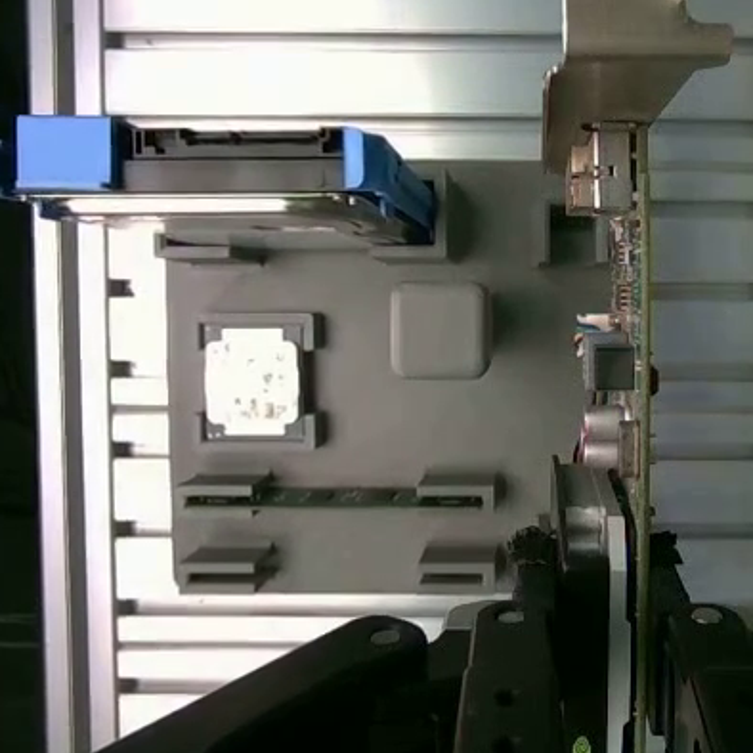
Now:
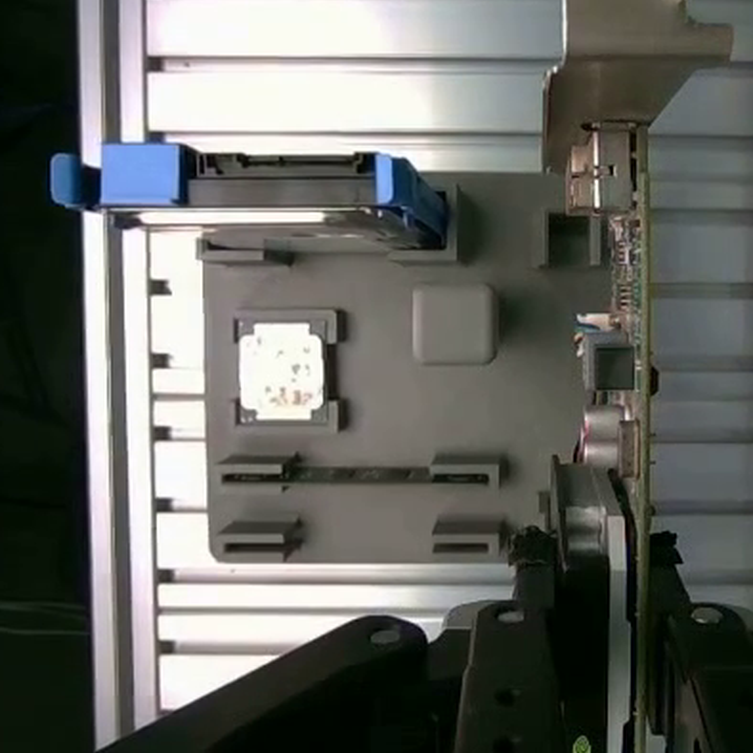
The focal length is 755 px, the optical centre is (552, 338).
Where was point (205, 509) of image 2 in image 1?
[169, 533]
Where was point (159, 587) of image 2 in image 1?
[119, 620]
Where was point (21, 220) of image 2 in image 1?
[3, 219]
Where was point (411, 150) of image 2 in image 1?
[396, 135]
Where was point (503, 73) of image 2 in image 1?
[499, 51]
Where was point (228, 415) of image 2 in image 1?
[193, 430]
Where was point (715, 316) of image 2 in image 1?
[734, 320]
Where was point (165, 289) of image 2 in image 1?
[126, 290]
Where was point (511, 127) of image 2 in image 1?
[507, 110]
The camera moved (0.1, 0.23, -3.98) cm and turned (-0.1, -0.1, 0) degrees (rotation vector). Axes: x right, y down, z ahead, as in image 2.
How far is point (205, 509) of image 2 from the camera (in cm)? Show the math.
In image 1: (169, 533)
Lens distortion: small
Without the rotation = (169, 533) rotated by (0.1, 0.1, 0) degrees = (171, 531)
Shift in x = 171 − 205 = -34 px
Pixels from centre = 171 − 552 = -381 px
Depth = (focal length × move right − pixels from centre × move ahead) ÷ shift = (755 × 0.1 − (-381) × (-3.98)) ÷ (-34) = (75.5 − 1516.38) ÷ (-34) = -1440.88 ÷ (-34) = 42.4 cm
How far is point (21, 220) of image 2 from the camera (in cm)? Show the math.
In image 1: (3, 219)
Lens distortion: too large to triangulate
Depth ≈ 124.2 cm
